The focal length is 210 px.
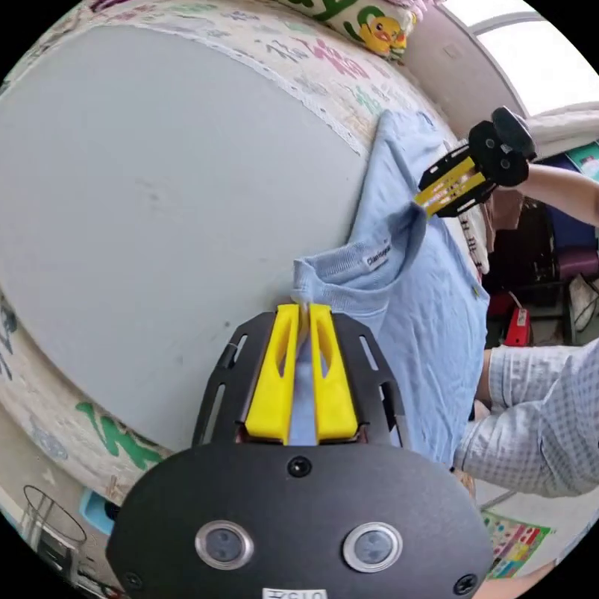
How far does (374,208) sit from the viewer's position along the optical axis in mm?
275

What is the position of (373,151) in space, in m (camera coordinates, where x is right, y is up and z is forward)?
(0.143, 0.291, 0.334)

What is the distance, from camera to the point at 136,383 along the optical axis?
0.478 ft

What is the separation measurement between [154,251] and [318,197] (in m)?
0.20

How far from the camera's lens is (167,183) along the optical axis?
0.558 feet

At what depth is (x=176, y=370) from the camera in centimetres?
16.4

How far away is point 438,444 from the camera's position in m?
0.35

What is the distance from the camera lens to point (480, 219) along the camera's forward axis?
0.56 meters

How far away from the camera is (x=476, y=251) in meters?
0.57

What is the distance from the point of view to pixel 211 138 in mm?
192

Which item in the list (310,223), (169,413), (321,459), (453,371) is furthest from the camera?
(453,371)

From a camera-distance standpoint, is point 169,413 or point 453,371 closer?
point 169,413

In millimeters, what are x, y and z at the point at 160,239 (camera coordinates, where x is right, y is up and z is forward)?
(-130, 57, 166)

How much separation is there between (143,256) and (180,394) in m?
0.13

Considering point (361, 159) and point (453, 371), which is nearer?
point (361, 159)

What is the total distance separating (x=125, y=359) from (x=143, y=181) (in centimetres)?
17.4

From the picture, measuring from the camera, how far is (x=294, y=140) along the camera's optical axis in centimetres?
24.0

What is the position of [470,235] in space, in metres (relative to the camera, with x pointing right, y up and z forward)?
(0.589, 0.225, 0.557)

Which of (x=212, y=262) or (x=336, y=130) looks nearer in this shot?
(x=212, y=262)

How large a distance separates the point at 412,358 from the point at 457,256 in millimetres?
354

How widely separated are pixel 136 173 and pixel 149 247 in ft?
0.29

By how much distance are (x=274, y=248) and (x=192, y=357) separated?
0.443 ft

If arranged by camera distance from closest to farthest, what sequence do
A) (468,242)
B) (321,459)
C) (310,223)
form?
(321,459) → (310,223) → (468,242)
